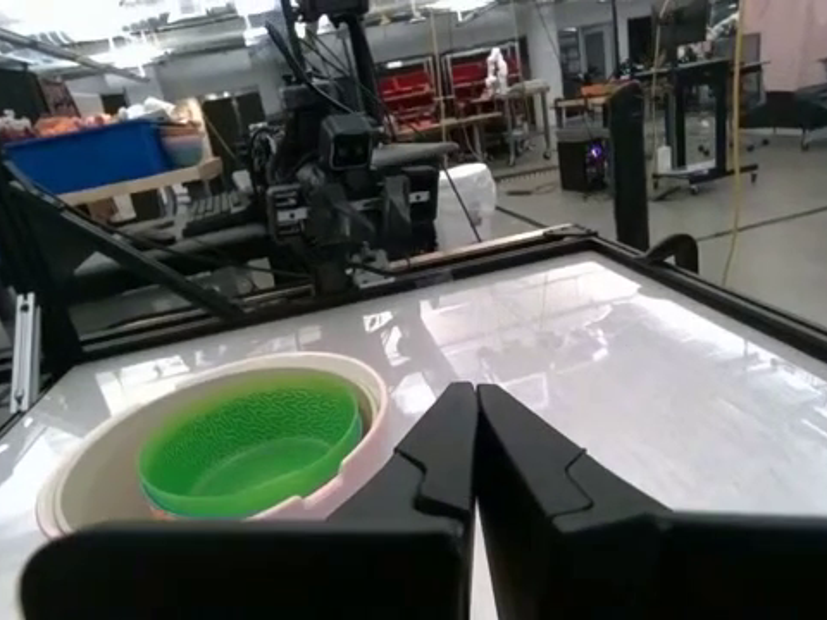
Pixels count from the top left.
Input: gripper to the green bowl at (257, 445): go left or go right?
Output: Left.
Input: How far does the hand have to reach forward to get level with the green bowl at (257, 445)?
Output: 20.8 centimetres.
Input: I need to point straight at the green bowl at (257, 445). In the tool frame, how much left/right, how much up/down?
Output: 11.0 centimetres left; 14.9 centimetres down.
